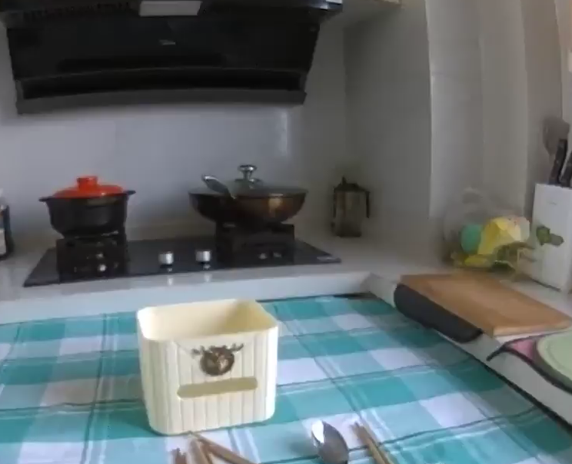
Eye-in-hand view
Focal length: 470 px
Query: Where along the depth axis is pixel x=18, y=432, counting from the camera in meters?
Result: 0.48
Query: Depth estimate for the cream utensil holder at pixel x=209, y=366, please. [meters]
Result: 0.52
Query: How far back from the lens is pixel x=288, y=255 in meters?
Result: 1.24
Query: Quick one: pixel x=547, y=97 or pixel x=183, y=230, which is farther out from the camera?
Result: pixel x=183, y=230
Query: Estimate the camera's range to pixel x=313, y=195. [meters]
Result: 1.66
